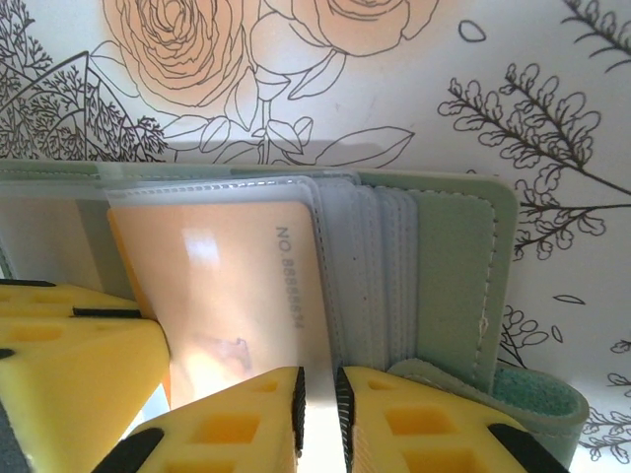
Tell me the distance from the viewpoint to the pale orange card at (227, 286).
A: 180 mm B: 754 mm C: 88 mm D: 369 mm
C
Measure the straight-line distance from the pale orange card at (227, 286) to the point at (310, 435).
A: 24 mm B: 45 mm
B
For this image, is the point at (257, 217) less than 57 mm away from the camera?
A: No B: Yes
A
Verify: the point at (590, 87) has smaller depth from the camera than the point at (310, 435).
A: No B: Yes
B
